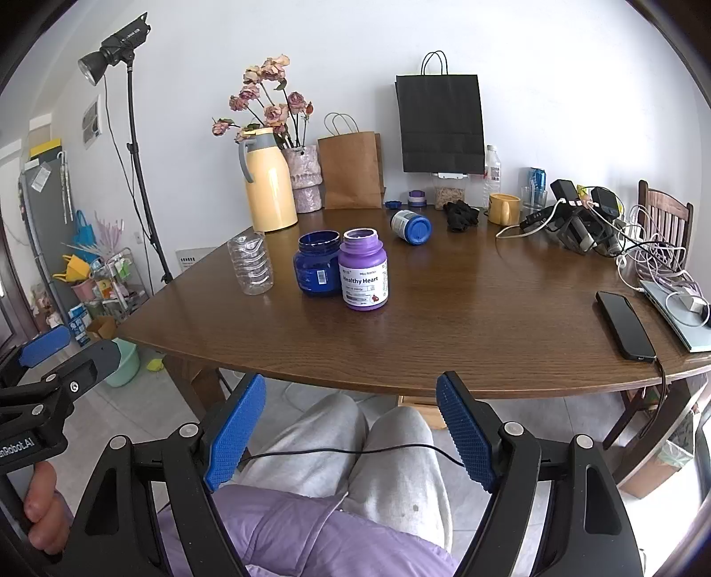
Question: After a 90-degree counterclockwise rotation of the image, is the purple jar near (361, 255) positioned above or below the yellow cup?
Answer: below

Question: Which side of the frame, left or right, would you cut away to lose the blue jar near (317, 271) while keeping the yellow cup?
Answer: left

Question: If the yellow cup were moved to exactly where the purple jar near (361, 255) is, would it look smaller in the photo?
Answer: no

